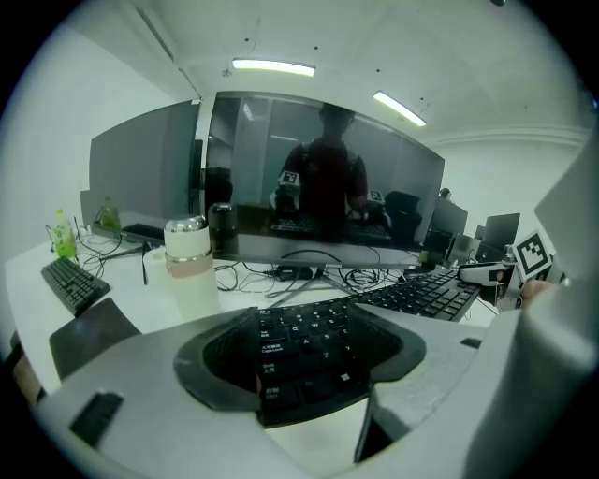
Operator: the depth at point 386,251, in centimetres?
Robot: 35.3 centimetres
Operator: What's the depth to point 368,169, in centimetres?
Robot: 27.0 centimetres
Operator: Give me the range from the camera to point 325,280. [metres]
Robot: 0.443 metres
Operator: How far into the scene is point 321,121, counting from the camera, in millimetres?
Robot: 227 millimetres
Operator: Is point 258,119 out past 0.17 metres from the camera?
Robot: Yes
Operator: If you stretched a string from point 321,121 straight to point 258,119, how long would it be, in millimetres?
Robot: 119 millimetres
